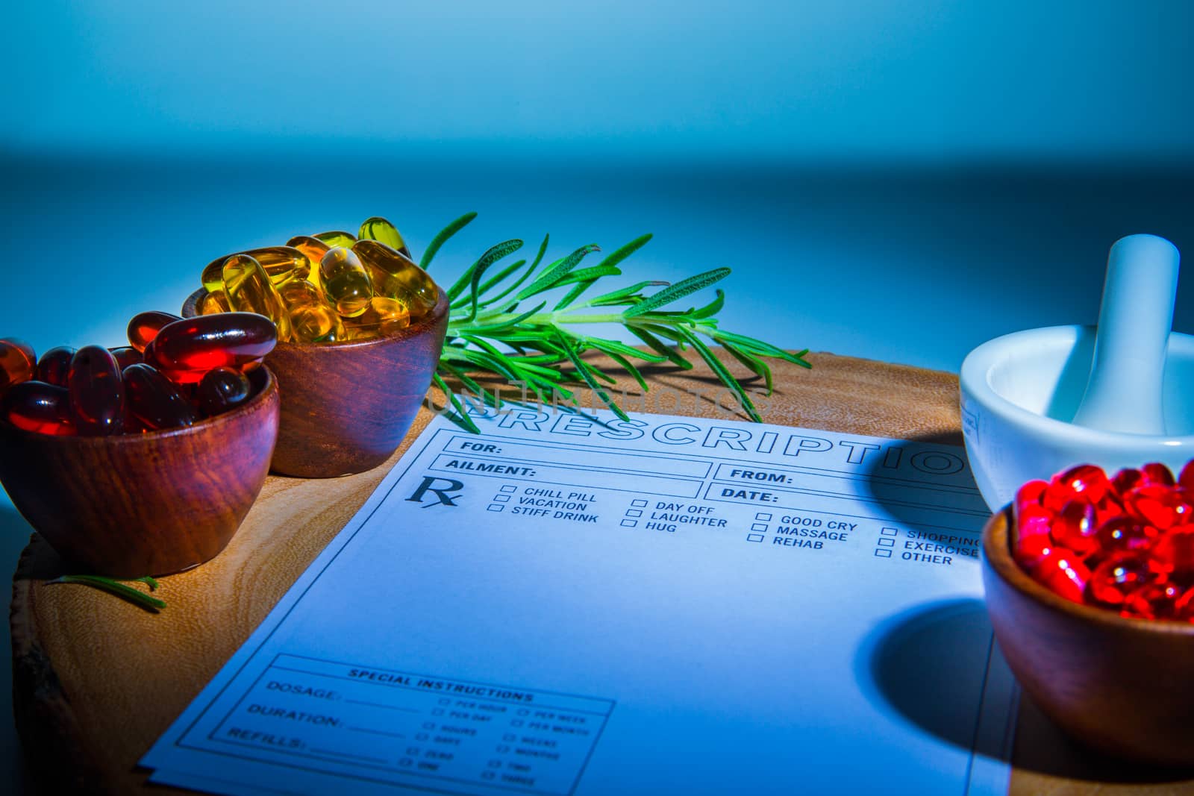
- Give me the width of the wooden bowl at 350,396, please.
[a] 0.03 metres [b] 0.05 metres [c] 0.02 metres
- b
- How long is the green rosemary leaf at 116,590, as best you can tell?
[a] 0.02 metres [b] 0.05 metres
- a
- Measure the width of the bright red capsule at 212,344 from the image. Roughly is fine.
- 0.01 metres
